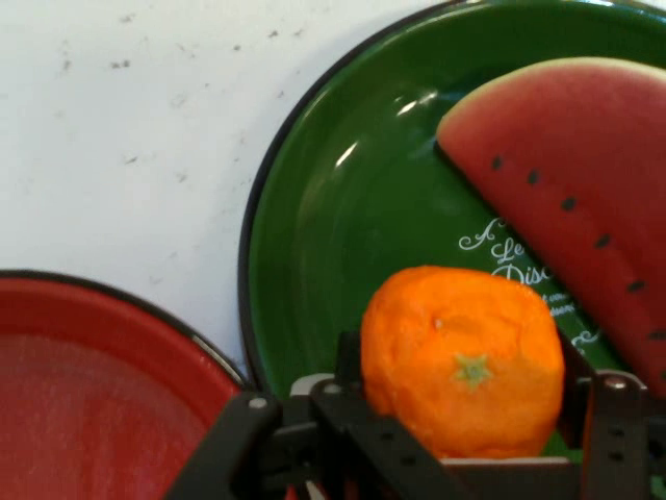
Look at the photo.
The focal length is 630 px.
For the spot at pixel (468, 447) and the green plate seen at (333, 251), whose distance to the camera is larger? green plate seen at (333, 251)
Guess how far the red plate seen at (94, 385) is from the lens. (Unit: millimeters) 245
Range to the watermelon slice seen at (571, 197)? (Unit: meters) 0.236
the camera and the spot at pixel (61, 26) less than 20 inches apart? Yes
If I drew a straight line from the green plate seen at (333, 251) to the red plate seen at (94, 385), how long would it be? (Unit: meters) 0.107
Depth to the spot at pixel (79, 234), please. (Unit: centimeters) 27.4
